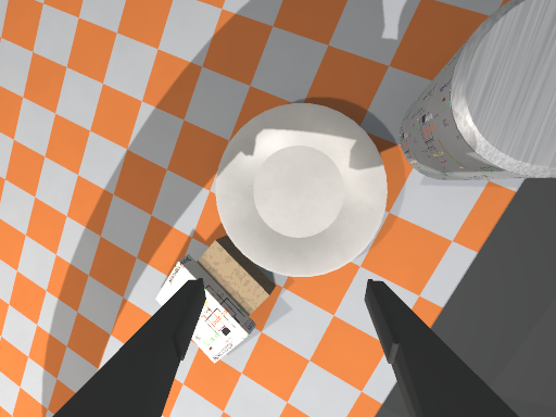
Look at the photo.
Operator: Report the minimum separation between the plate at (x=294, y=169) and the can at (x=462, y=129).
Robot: About 1.8 centimeters
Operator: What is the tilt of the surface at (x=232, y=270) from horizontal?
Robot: About 0 degrees
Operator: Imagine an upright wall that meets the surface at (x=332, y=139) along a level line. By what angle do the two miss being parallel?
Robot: About 68 degrees
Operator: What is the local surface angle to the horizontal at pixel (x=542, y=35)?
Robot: About 0 degrees
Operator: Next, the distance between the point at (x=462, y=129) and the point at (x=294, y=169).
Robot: About 13.7 centimeters
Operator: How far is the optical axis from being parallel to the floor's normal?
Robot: About 15 degrees
